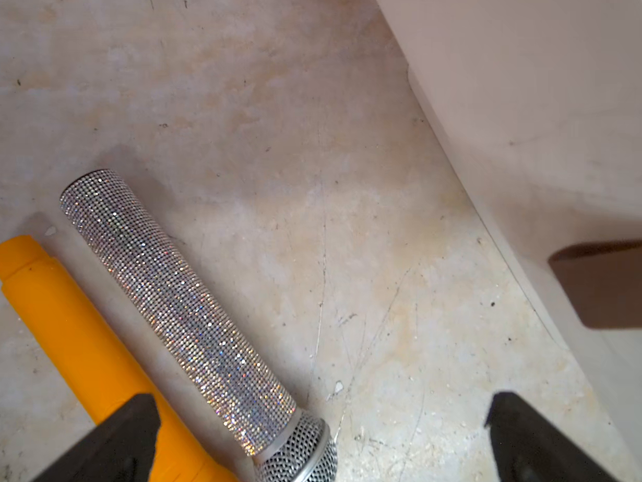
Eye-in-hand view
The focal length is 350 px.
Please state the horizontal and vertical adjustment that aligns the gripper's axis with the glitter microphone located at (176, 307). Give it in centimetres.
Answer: left 8.7 centimetres, down 5.4 centimetres
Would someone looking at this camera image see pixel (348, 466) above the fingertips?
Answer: no
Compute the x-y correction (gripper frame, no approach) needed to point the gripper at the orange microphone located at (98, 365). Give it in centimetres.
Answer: left 12.9 centimetres, down 7.7 centimetres
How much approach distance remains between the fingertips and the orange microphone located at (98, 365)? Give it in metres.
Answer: 0.081 metres
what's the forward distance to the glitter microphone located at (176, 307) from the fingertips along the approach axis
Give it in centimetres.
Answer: 10.1 centimetres
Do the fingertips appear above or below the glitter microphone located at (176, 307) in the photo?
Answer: below
